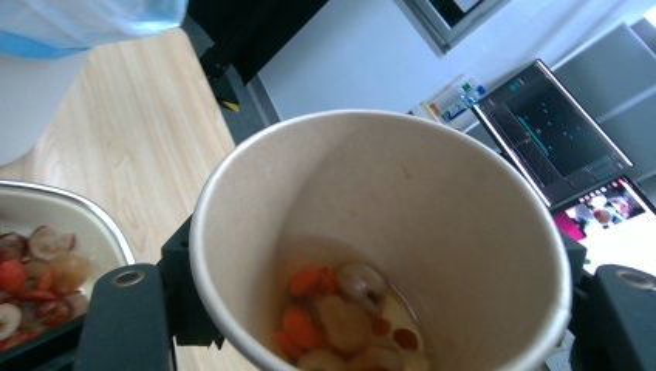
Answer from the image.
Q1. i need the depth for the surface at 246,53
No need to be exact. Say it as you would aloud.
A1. One hundred fifty-six centimetres.

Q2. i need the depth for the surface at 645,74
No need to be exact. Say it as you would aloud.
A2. One hundred fifty-four centimetres.

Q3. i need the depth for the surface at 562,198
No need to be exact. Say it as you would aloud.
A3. One hundred forty-five centimetres.

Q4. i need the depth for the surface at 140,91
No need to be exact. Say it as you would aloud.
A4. Forty-four centimetres.

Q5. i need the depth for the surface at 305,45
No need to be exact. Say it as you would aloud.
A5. One hundred seventy centimetres.

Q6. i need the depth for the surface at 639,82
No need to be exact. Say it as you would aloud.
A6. One hundred fifty-five centimetres.

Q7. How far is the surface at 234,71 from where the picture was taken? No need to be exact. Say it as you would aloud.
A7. One hundred eighty-seven centimetres.

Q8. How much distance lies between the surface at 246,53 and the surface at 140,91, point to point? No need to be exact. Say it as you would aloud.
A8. One hundred twenty-three centimetres.

